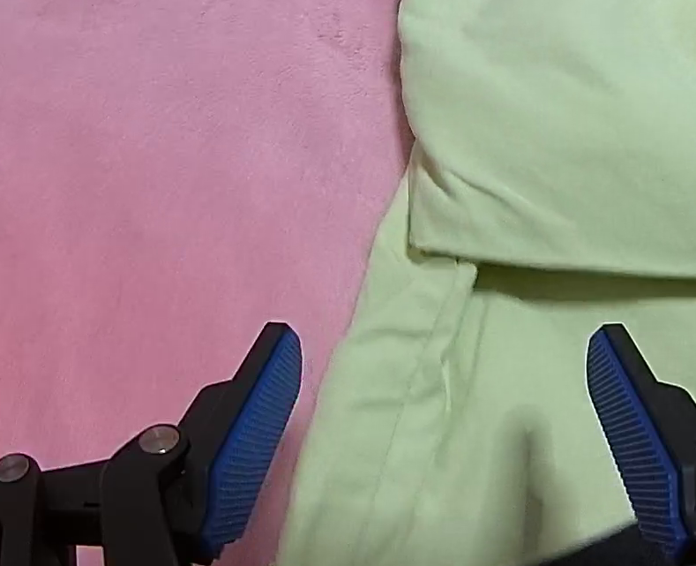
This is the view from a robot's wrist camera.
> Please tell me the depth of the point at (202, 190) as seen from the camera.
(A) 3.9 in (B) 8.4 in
B
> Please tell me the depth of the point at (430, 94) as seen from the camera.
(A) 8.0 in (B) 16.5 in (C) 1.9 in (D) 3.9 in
A
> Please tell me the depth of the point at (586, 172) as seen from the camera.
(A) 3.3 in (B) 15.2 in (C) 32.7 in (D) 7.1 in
D
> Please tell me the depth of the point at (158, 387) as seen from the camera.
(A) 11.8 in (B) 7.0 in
B
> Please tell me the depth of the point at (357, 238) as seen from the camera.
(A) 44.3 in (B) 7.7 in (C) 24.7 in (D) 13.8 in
B
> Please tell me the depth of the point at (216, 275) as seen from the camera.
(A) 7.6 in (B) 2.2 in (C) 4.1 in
A
